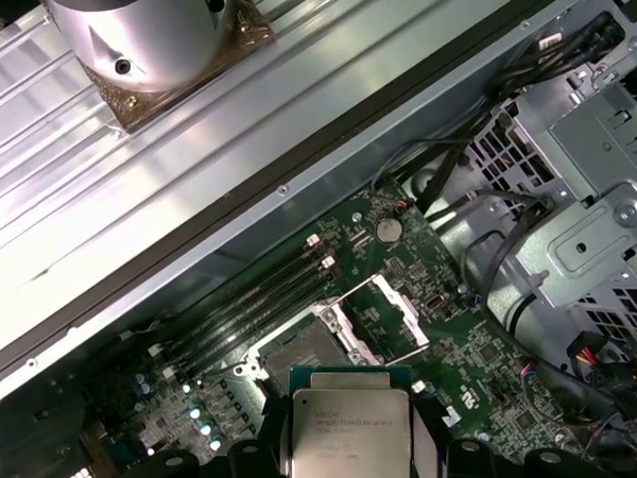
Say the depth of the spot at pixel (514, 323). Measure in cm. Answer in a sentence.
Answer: The spot at pixel (514, 323) appears at a camera distance of 32.6 cm.
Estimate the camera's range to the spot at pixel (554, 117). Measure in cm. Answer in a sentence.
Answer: The photo places the spot at pixel (554, 117) at a depth of 25.9 cm.
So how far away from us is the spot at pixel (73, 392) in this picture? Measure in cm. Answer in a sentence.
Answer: The distance between the lens and the spot at pixel (73, 392) is 28.3 cm.
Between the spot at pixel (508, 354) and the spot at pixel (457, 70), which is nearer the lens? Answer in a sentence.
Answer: Of the spot at pixel (508, 354) and the spot at pixel (457, 70), the one nearer the lens is the spot at pixel (457, 70).
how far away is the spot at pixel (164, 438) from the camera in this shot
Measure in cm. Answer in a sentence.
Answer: The distance from the camera to the spot at pixel (164, 438) is 32.6 cm.
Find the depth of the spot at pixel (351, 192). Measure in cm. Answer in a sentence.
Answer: The camera depth at the spot at pixel (351, 192) is 33.6 cm.
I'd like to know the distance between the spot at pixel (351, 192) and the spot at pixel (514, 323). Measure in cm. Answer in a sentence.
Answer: The actual distance between the spot at pixel (351, 192) and the spot at pixel (514, 323) is close to 16.5 cm.
